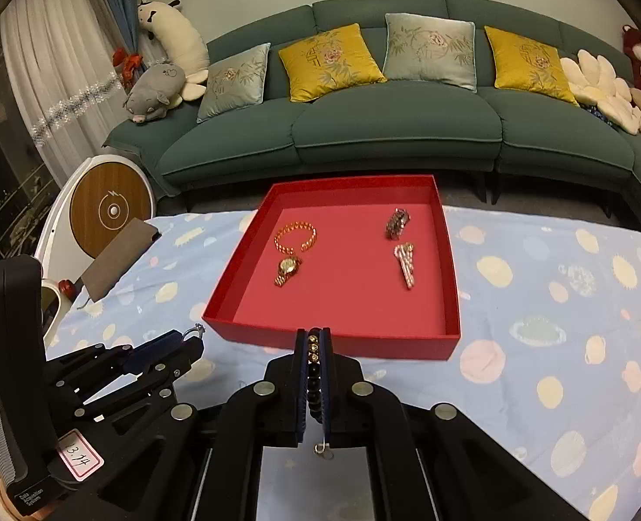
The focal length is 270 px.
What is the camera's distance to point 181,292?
35.7 cm

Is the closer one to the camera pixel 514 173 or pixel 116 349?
pixel 116 349

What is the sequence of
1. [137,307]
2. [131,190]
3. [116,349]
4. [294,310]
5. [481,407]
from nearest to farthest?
[116,349]
[481,407]
[294,310]
[137,307]
[131,190]

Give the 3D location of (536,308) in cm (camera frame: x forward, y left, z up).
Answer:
(22.0, -23.7, -5.0)

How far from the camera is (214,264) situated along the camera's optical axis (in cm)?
38.1

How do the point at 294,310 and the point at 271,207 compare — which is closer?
the point at 294,310

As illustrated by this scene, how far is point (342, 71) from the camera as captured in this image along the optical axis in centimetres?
93.7

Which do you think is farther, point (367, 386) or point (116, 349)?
point (116, 349)

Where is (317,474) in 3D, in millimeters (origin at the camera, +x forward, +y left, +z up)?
(172, 1, -179)

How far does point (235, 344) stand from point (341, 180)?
0.26 m

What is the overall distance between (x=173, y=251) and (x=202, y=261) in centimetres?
9.3

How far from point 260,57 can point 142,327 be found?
1.34 metres

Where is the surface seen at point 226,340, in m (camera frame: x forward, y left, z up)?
(0.285, 0.107, -0.092)

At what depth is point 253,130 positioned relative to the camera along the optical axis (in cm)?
90.4

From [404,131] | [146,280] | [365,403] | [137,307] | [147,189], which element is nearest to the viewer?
[365,403]

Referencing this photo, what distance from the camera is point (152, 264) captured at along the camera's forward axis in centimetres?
41.7

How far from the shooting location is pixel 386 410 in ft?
0.22

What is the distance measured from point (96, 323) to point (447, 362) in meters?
0.54

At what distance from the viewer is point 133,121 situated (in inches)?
37.97

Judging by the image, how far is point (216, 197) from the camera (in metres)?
1.40

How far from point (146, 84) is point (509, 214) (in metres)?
1.50

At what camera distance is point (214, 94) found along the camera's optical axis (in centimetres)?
112.5

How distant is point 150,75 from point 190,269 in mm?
1288
